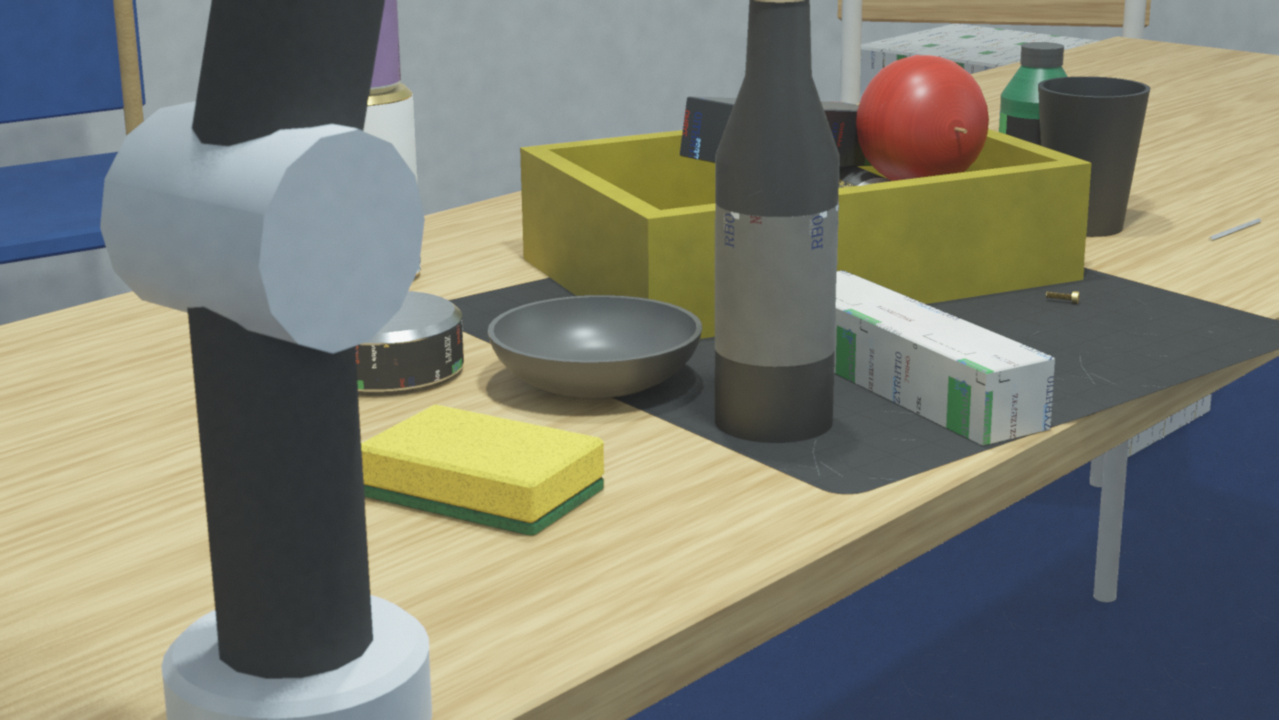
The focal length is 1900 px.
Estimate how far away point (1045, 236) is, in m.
1.174
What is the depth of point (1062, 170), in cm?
116.4
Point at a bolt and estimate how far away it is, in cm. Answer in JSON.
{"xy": [1063, 296], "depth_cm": 114.8}
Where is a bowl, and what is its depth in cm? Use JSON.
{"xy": [595, 339], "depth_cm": 106.1}
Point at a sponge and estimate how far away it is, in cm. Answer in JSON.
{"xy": [483, 469], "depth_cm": 84.4}
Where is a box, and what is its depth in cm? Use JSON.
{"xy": [940, 365], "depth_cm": 94.9}
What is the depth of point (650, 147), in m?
1.252
